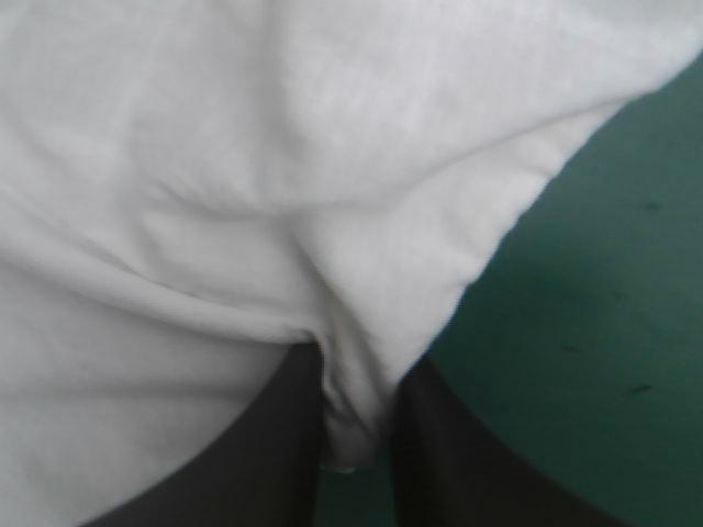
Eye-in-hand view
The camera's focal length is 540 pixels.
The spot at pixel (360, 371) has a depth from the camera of 0.111 m.
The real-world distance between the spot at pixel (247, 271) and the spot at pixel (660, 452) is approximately 0.094 m.
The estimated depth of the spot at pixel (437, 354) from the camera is 0.114 m.
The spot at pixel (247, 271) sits 0.112 m from the camera.
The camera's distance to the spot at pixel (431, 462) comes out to 0.074 m.
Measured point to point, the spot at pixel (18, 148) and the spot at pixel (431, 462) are 0.098 m apart.
